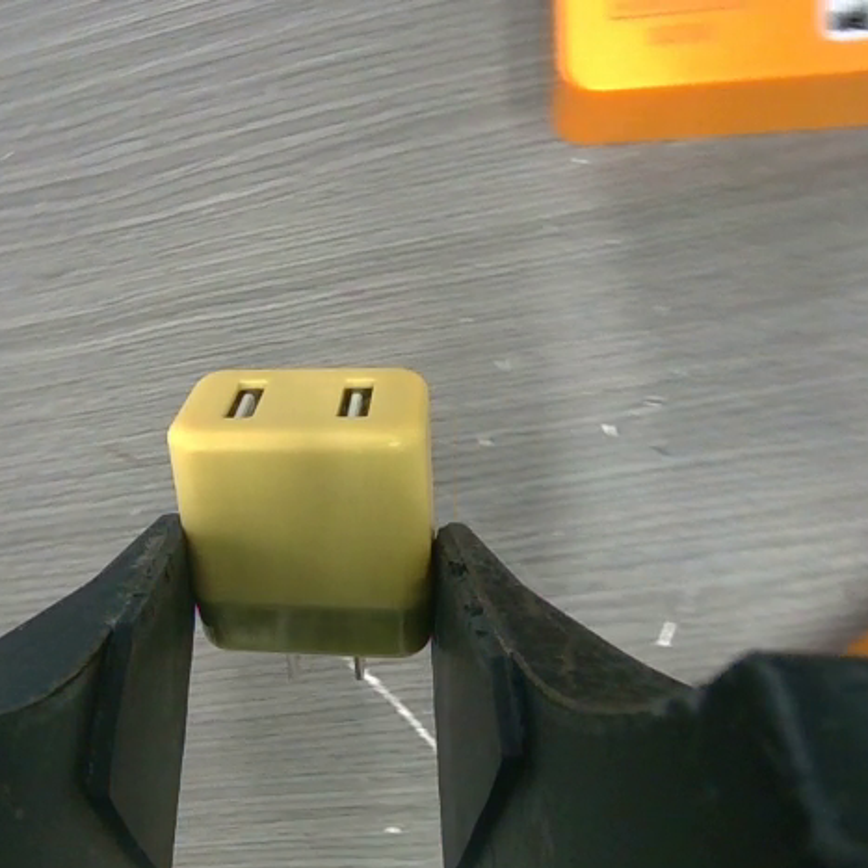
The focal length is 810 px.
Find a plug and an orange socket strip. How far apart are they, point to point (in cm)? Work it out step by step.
Plug: at (300, 441), depth ≈ 11.8 cm
Orange socket strip: at (677, 69), depth ≈ 19.8 cm
Gap across the image ≈ 13.1 cm
Depth gap = 19.8 - 11.8 = 8.0 cm
Straight-line distance = sqrt(gap across the image^2 + depth gap^2) = sqrt(13.1^2 + 8.0^2) = 15.3 cm
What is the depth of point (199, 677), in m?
0.24
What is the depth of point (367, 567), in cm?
12.6
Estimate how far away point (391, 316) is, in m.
0.24
